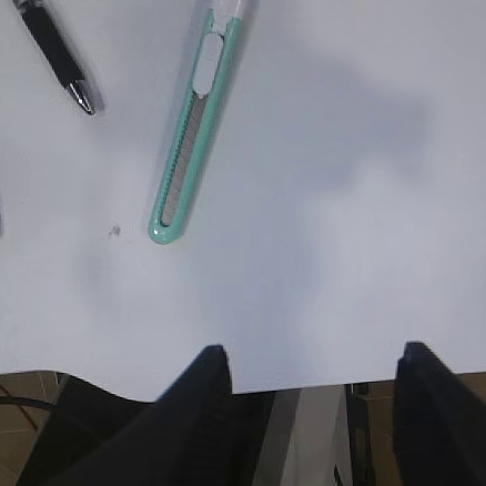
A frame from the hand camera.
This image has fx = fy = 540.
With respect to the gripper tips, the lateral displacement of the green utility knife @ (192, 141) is 5.5 cm to the left.
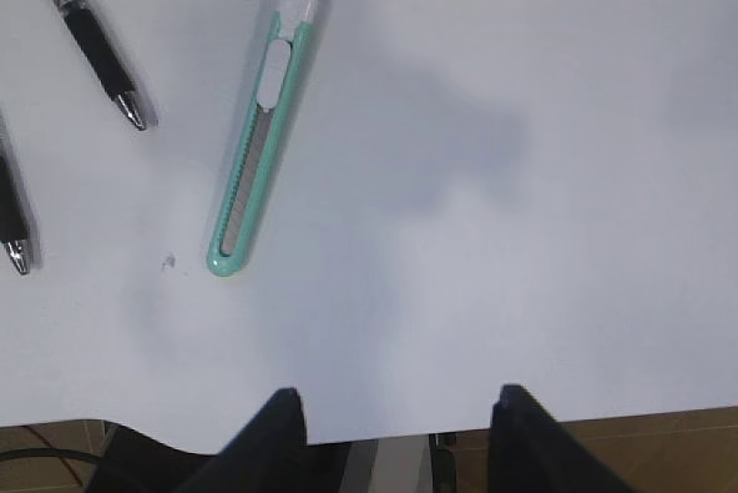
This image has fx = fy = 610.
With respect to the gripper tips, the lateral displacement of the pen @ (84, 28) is 12.8 cm to the left.
